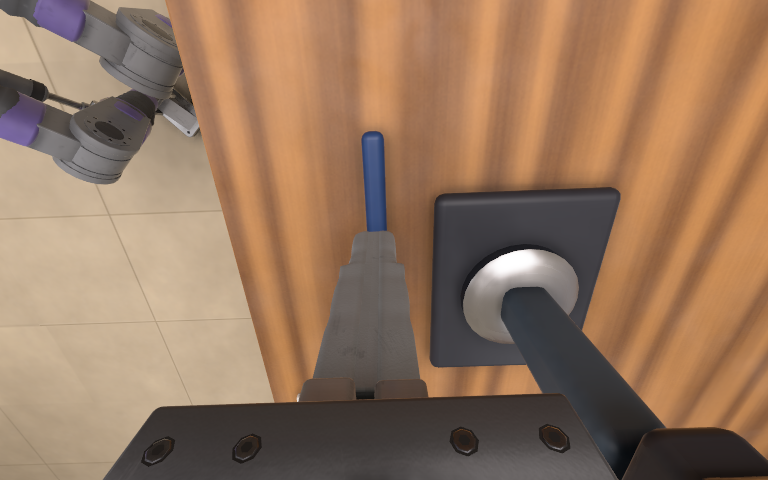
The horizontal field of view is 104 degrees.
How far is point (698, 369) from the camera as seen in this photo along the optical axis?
271 millimetres

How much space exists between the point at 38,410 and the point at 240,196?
2.124 meters

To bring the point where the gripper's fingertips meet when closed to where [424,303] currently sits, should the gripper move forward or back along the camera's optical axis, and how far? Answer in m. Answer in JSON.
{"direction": "forward", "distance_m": 0.072}

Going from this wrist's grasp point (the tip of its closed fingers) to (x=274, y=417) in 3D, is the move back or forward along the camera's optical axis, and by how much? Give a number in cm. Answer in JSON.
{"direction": "back", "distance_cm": 11.2}

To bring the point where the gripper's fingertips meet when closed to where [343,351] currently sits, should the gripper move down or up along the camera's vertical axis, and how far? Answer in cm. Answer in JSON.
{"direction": "down", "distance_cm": 2.8}

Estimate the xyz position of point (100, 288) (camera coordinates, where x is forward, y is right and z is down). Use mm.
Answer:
(1146, -1073, 184)

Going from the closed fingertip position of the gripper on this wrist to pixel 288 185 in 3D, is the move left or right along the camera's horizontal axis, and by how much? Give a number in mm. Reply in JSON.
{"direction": "left", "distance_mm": 58}

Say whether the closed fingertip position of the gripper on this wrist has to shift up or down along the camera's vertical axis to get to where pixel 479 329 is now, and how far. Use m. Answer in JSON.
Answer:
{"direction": "down", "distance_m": 0.062}

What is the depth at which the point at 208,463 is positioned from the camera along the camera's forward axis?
1.95 inches

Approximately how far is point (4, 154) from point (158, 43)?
3.154 feet

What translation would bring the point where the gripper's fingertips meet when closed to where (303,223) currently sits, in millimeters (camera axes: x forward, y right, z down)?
(44, -51, -14)

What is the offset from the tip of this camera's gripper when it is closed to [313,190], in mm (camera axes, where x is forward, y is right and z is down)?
(34, -42, -36)

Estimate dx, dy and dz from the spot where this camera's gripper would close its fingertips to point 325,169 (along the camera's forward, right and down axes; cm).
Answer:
(2.8, -3.3, -4.9)

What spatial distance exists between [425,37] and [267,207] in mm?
142

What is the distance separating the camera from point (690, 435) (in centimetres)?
9.1

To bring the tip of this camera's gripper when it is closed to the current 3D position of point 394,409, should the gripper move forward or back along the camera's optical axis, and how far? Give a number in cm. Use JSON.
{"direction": "back", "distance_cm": 11.1}

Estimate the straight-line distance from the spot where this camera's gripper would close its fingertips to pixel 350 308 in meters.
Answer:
0.070

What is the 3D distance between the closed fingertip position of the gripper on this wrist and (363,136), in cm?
6.6

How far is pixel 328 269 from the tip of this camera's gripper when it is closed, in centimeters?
7.2

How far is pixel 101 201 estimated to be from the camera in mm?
1006
